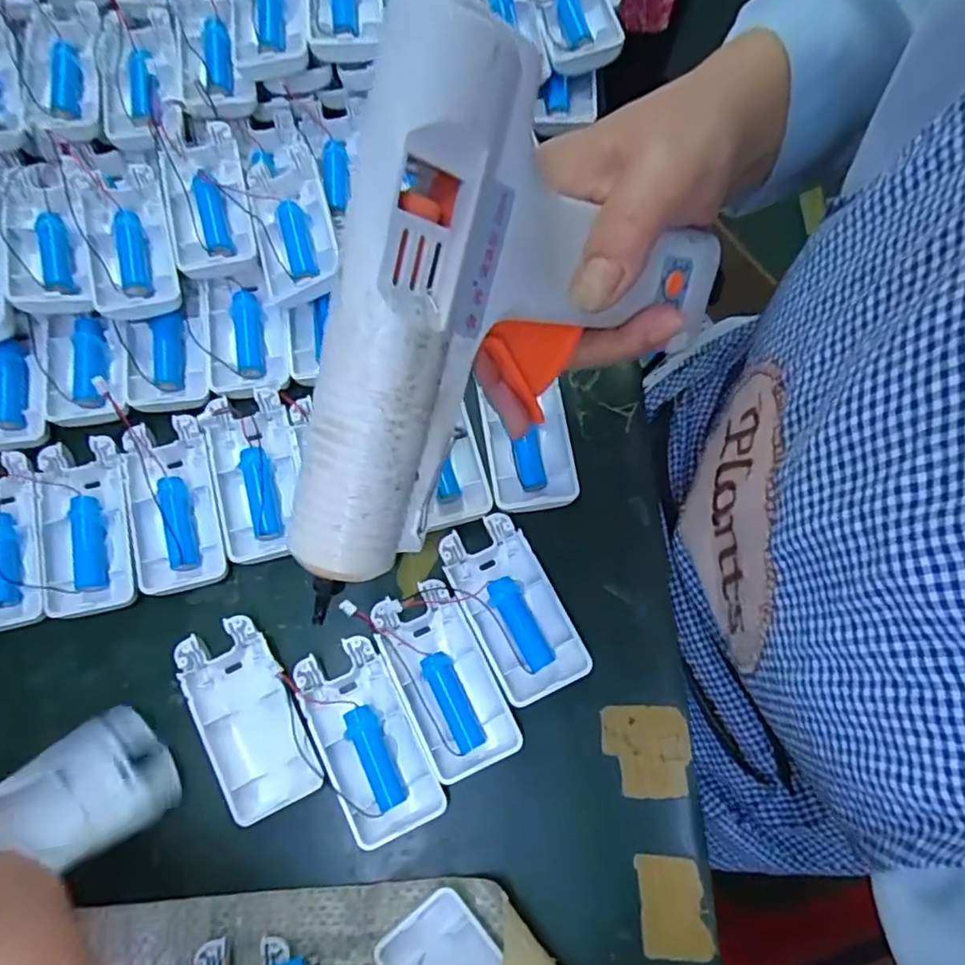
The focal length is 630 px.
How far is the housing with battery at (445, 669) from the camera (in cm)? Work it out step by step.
Endpoints: (386, 597), (468, 777)
Actual span ≈ 9.9 cm
Span in the image = √((468 - 386)² + (777 - 597)²) = 198 px
Depth = focal length × actual span / span in the image = 630 × 9.9 / 198 = 31.5 cm
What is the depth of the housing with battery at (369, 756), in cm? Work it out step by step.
Endpoints: (342, 641), (422, 826)
Actual span ≈ 9.8 cm
Span in the image = √((422 - 342)² + (826 - 641)²) = 202 px
Depth = focal length × actual span / span in the image = 630 × 9.8 / 202 = 30.6 cm
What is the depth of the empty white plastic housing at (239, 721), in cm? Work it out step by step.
Endpoints: (223, 620), (298, 802)
Actual span ≈ 9.7 cm
Span in the image = √((298 - 223)² + (802 - 620)²) = 197 px
Depth = focal length × actual span / span in the image = 630 × 9.7 / 197 = 31.0 cm
